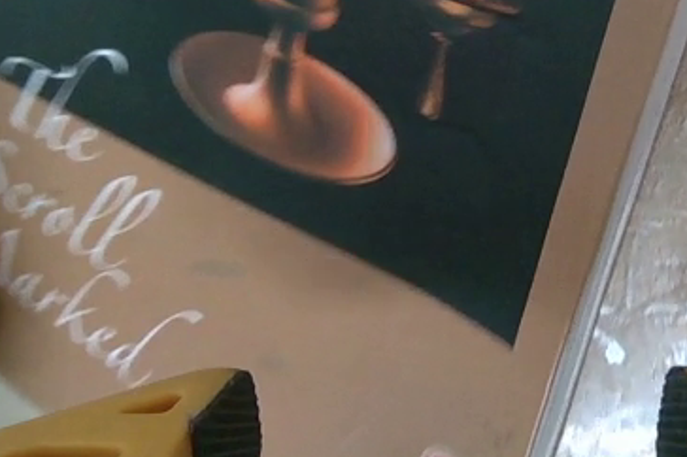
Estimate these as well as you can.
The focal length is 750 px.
fingertips to the book located at <268, 63> = 5.5 centimetres
